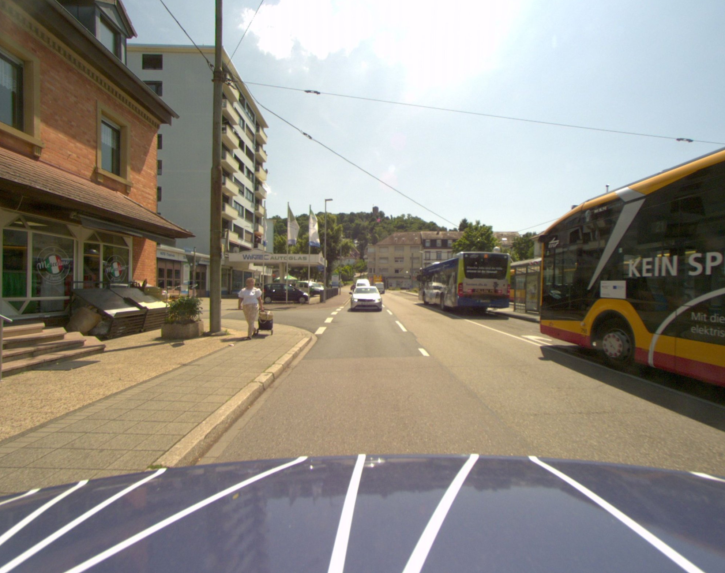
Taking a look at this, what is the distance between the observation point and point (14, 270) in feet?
27.9

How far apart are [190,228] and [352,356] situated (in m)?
31.4

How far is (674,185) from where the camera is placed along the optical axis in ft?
15.4

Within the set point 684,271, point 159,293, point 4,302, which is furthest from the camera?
point 159,293

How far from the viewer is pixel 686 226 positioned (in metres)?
4.52

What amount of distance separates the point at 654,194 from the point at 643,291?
5.66 feet

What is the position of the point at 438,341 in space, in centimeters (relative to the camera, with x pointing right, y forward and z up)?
(215, 946, -156)

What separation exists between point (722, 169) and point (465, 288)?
39.5 ft

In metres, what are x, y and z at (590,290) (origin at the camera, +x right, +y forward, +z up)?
(4.44, 6.48, -0.08)

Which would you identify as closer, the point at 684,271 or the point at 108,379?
the point at 684,271

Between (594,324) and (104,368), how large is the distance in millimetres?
9168

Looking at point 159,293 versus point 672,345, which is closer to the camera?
point 672,345

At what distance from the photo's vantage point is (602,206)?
6.16 m

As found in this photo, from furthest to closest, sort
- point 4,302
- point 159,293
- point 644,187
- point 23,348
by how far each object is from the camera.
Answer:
point 159,293, point 4,302, point 23,348, point 644,187

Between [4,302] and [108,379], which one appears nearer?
[108,379]

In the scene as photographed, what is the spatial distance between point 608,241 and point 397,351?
16.2 feet

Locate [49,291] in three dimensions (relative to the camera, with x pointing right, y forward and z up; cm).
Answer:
(-804, 856, -13)

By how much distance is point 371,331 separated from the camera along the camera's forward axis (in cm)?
1147

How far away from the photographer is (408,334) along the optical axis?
10.6 meters

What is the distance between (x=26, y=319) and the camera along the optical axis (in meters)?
8.38

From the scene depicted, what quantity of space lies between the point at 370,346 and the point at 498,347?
327 centimetres

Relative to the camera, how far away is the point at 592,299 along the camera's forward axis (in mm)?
6744

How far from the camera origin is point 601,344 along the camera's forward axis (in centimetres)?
627
